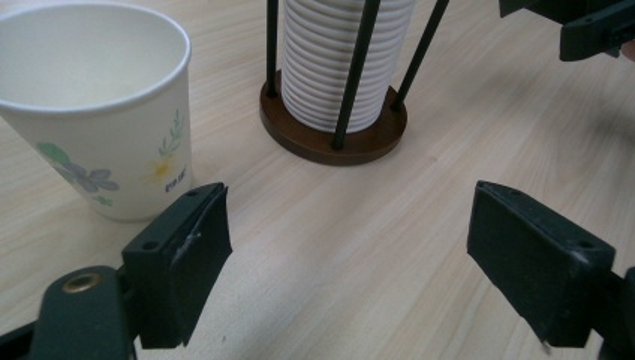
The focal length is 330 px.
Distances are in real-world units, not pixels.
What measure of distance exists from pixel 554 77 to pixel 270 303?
14.99 inches

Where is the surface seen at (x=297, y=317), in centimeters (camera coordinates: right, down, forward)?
(-1.0, 6.4, 15.1)

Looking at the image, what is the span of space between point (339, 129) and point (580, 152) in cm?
22.1

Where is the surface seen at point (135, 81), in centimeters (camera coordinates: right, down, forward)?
(-9.2, -5.0, 16.3)

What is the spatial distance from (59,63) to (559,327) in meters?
0.197

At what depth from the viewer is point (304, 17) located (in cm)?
16.6

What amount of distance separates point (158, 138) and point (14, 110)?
1.67 inches

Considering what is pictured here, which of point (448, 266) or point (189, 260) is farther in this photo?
point (448, 266)

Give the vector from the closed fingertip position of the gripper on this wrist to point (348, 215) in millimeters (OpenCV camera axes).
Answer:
(8, 13, 77)

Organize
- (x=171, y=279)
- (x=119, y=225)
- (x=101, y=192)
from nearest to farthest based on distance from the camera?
(x=171, y=279), (x=101, y=192), (x=119, y=225)

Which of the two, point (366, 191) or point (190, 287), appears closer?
point (190, 287)

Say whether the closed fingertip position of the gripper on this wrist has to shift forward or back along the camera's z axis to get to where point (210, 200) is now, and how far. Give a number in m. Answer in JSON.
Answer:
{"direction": "back", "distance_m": 0.027}

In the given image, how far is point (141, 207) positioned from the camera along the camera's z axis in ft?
0.513

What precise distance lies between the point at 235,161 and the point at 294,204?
0.047 metres

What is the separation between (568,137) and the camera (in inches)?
11.07

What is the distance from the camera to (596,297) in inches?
2.42

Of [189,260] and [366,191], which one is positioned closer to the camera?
[189,260]

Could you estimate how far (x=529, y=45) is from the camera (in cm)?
39.0

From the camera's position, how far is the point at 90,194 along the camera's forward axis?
0.466 ft

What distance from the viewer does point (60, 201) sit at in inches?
6.55

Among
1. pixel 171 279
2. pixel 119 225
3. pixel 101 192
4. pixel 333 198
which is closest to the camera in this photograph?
pixel 171 279

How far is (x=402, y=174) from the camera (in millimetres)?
218

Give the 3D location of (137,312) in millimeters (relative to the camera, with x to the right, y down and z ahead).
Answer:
(-36, 27, 65)

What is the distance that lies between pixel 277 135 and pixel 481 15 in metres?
0.369

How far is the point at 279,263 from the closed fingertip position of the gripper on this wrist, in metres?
0.069

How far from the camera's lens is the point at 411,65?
21.3 cm

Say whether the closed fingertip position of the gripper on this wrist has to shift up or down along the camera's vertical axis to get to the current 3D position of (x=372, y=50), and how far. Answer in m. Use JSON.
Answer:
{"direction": "up", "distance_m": 0.076}
